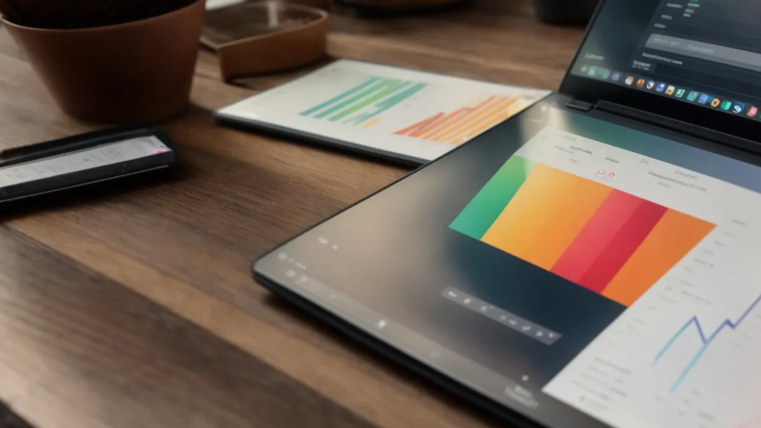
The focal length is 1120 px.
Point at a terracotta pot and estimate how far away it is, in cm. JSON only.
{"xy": [111, 54], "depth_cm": 66.9}
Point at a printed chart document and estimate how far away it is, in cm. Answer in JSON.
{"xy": [382, 109], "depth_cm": 68.7}
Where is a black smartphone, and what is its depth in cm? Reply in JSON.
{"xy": [62, 167], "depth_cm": 61.2}
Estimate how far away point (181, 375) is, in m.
0.461
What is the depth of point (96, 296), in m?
0.515
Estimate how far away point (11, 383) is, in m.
0.460
